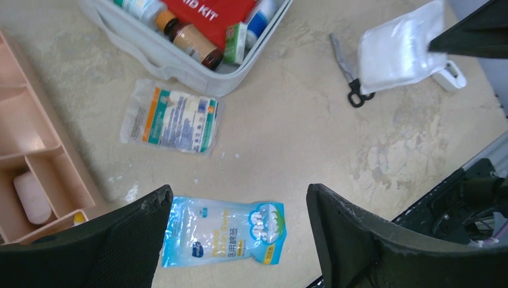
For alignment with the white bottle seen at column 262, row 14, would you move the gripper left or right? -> right
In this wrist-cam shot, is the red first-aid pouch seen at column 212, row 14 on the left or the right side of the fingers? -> left
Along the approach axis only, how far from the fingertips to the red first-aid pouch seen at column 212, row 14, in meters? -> 0.33 m
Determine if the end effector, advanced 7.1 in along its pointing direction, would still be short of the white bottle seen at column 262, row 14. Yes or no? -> yes
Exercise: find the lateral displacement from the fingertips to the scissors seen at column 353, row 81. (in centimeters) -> right 19 cm
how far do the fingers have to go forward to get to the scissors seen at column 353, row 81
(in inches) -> 13 in
